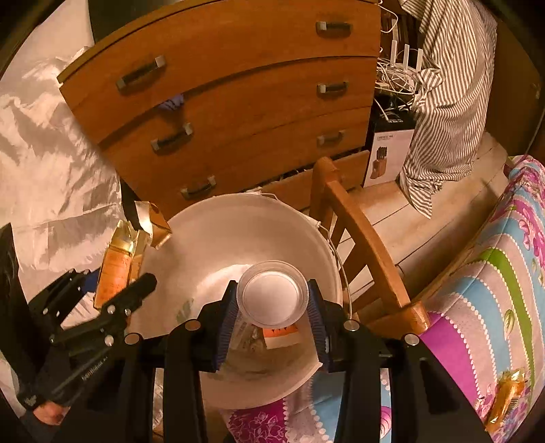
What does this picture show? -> A black gripper holds an orange and gold wrapper over the edge of a white bin beside wooden drawers.
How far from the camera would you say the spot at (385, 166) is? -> The depth is 77.4 cm.
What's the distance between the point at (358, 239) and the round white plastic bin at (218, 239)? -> I get 19.4 cm.
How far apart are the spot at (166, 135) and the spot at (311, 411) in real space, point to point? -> Just about 54.7 cm.
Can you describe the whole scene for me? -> A black gripper holds a shiny orange and gold wrapper at the rim of a round white bin, which already has some litter inside. Behind the bin is a wooden chest of drawers with dark handles, and a patterned, colourful fabric covers the right side. Striped cloth, white cables and a small box sit near the top right.
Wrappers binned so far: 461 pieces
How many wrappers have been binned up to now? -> So far, 461 pieces have been binned.
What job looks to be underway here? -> Throwing a wrapper into a bin.
